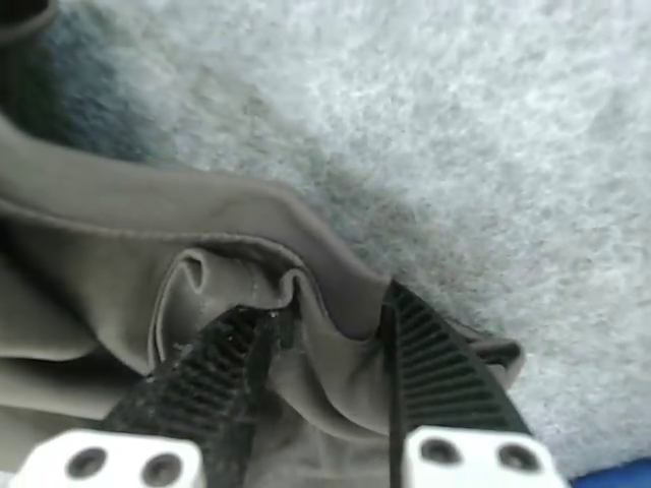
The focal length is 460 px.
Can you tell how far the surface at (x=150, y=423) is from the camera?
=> 82 mm
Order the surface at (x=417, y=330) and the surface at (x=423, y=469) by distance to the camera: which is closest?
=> the surface at (x=423, y=469)
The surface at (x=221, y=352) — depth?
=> 102 mm
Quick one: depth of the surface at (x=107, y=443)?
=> 75 mm
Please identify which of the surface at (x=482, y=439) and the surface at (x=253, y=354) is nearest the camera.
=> the surface at (x=482, y=439)
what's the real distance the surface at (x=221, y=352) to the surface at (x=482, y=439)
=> 56 mm
